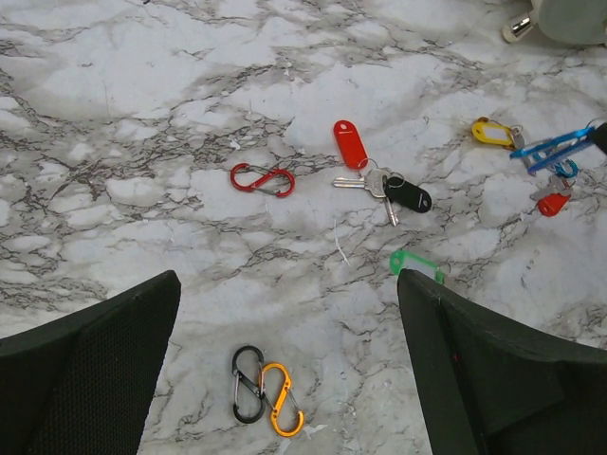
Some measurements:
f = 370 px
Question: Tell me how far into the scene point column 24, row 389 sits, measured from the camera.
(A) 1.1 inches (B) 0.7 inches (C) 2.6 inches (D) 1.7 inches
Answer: (C) 2.6 inches

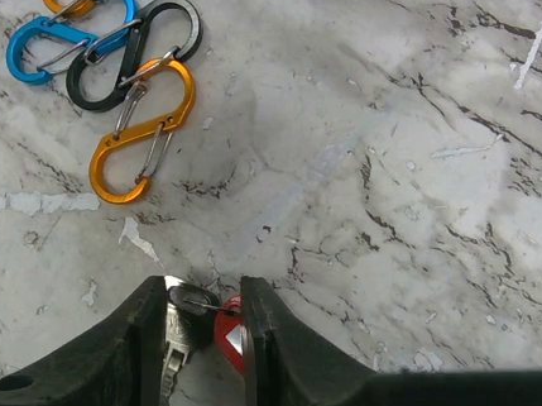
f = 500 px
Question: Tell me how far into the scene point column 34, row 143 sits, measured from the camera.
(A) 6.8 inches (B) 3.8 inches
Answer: (A) 6.8 inches

